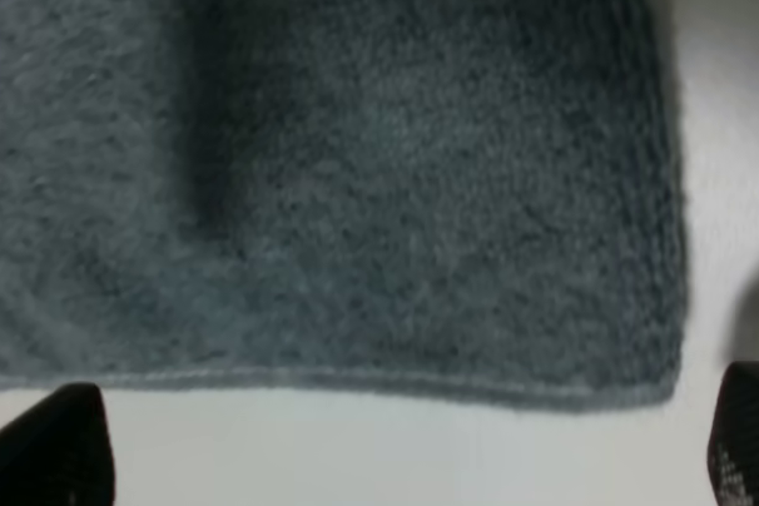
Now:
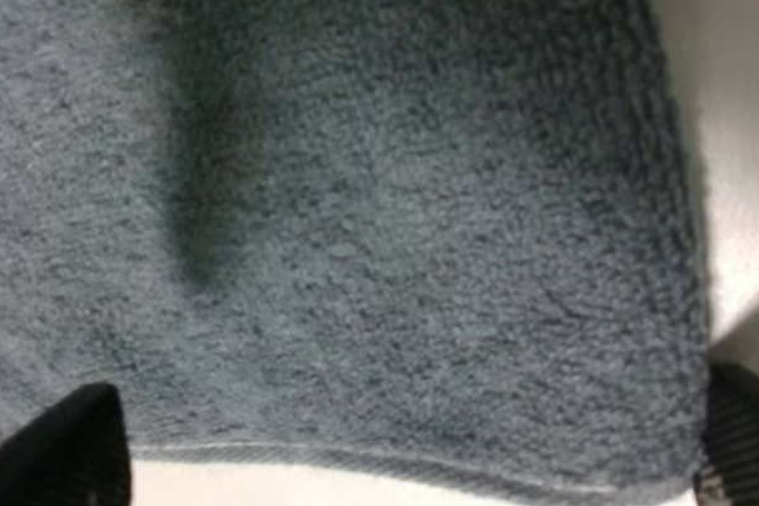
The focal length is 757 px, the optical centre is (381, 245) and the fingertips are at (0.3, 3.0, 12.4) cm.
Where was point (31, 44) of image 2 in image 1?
out of view
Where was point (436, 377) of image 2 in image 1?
[417, 298]
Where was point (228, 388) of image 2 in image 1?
[211, 315]
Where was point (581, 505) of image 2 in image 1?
[562, 405]
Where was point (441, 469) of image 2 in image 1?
[425, 383]
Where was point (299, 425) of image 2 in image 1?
[282, 349]
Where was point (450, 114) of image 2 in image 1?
[437, 22]
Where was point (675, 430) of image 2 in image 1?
[649, 339]
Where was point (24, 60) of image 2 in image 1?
out of view
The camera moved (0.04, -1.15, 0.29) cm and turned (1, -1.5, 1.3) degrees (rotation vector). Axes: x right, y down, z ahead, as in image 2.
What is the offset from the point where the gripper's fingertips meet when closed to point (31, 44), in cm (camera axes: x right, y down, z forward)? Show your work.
In image 1: out of view, so can't triangulate
Depth: about 12.3 cm
Right of the camera = (x - centre x) * depth / focal length = (31 - 381) * 12.3 / 757 = -5.7 cm
Down from the camera = (y - centre y) * depth / focal length = (44 - 245) * 12.3 / 757 = -3.3 cm
Offset = (right, down, depth) - fingertips = (-5.7, -3.3, 12.3) - (0.3, 3.0, 12.4) = (-6.0, -6.3, -0.1) cm
Between the fingers? no
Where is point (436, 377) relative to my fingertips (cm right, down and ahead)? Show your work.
In image 1: (417, 298)
Lens distortion: small
Without the rotation = (417, 298) rotated by (-1, 1.5, -1.3) degrees = (438, 310)
Parallax in y = 310 - 377 = -67 px
Pixels from centre = 310 - 245 = 65 px
Depth = (focal length * move down - pixels from centre * move ahead) / parallax = (757 * (-1.15) - 65 * 0.29) / (-67) = (-870.55 - 18.85) / (-67) = -889.4 / (-67) = 13.3 cm
Right of the camera = (x - centre x) * depth / focal length = (436 - 381) * 13.3 / 757 = 1.0 cm
Down from the camera = (y - centre y) * depth / focal length = (377 - 245) * 13.3 / 757 = 2.3 cm
Offset = (right, down, depth) - fingertips = (1.0, 2.3, 13.3) - (0.3, 3.0, 12.4) = (0.7, -0.7, 0.9) cm
Between the fingers? maybe
